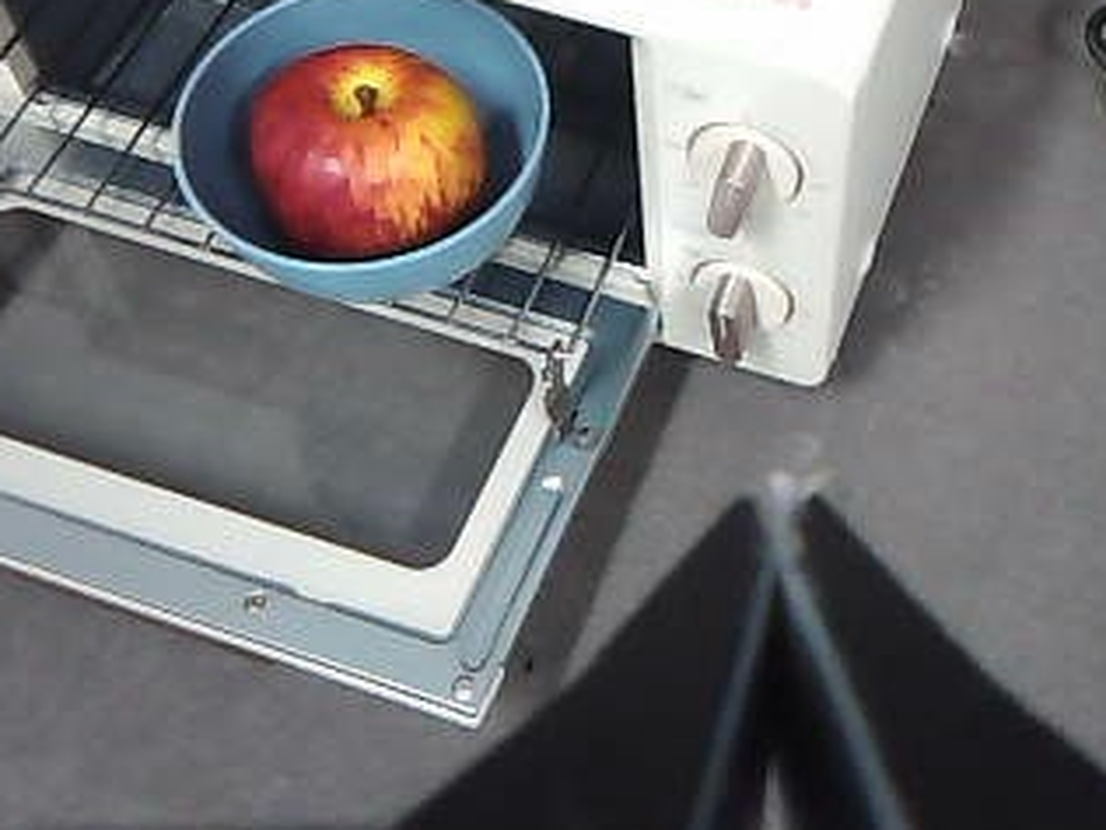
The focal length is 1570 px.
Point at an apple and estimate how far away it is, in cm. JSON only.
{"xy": [365, 145], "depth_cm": 49.5}
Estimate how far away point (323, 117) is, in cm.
49.8
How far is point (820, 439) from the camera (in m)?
0.609
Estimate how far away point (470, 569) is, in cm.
52.7
